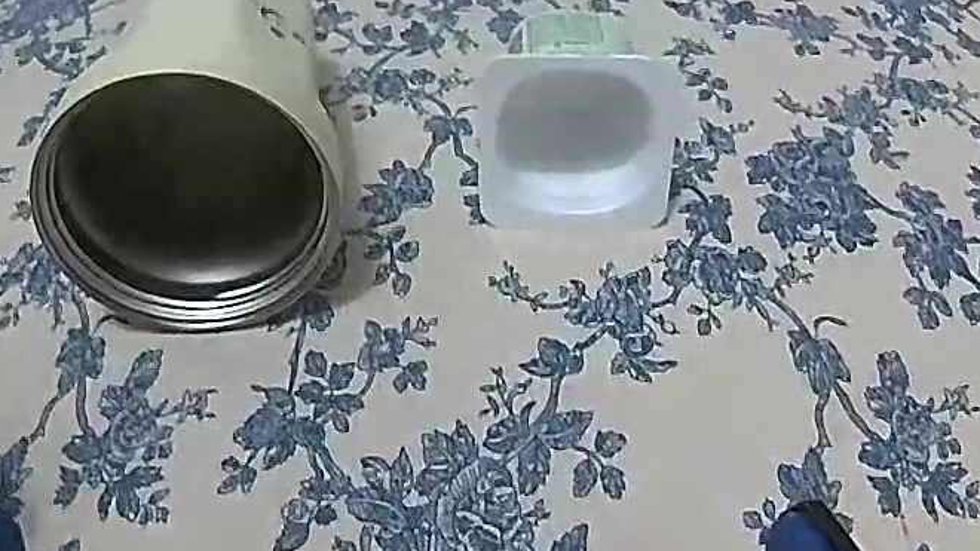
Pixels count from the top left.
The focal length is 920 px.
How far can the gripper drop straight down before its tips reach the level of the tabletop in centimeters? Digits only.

9.5

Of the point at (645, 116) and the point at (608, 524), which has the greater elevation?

point at (645, 116)

